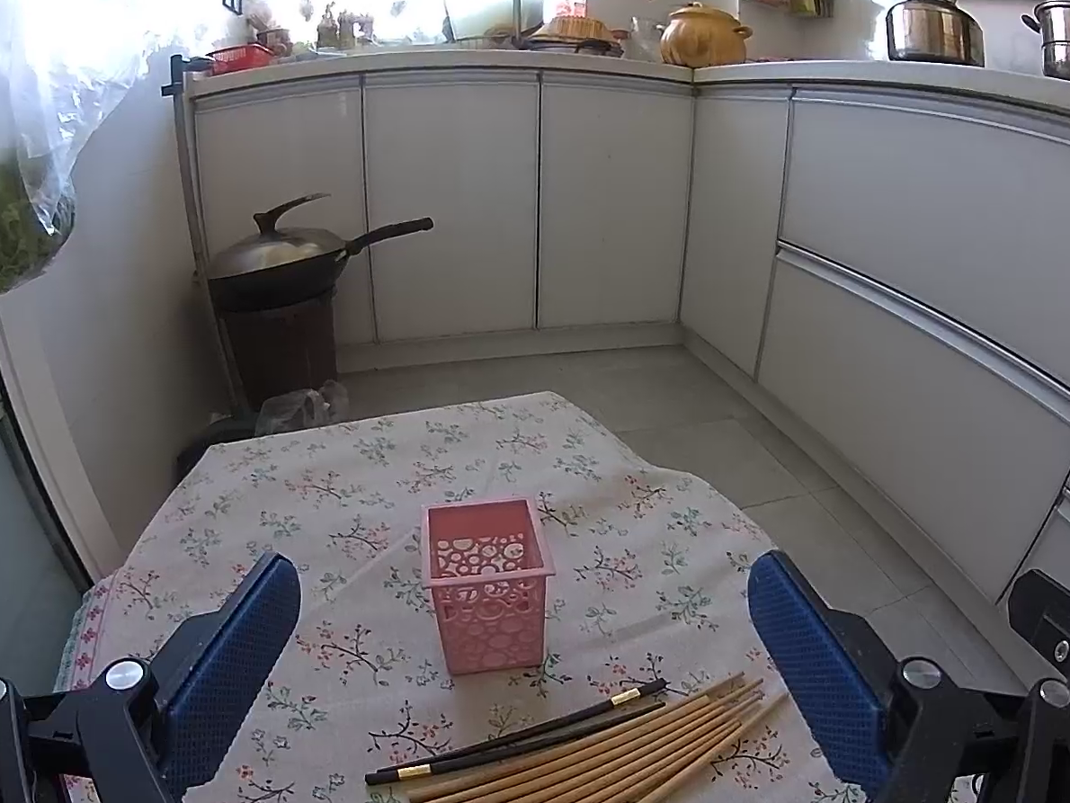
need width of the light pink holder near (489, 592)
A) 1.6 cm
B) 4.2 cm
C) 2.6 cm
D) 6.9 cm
D) 6.9 cm

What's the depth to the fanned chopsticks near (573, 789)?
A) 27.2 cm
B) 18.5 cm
A) 27.2 cm

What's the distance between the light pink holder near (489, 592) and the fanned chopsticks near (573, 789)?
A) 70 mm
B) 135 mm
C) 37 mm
B) 135 mm

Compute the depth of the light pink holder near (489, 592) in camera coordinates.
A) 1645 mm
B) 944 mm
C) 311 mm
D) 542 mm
C) 311 mm

